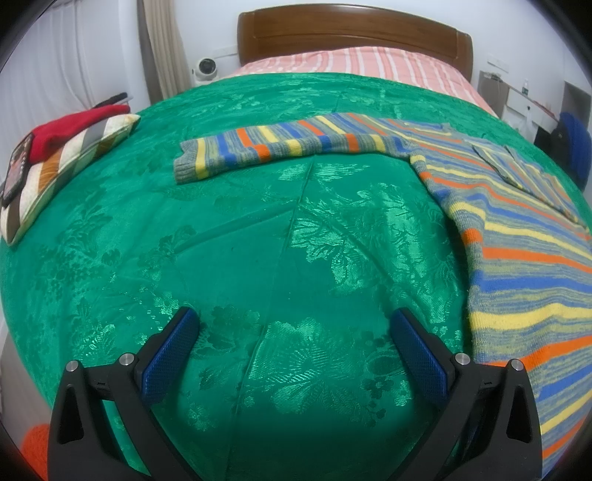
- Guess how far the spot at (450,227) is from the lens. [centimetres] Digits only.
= 13.1
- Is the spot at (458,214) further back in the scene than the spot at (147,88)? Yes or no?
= No
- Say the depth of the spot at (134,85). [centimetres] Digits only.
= 129.2
